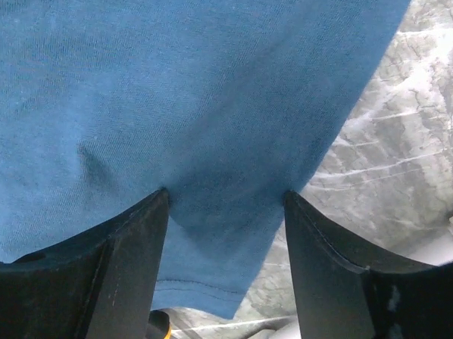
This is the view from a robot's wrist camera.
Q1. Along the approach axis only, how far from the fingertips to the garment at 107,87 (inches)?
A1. Estimated 0.8 in.

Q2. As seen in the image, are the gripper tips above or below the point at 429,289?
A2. The gripper tips appear above the point at 429,289 in the image.

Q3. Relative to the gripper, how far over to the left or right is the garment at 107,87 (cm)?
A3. 4.5 cm to the left to line up with the garment at 107,87.

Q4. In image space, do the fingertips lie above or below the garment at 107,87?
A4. The fingertips appear below the garment at 107,87 in the camera image.

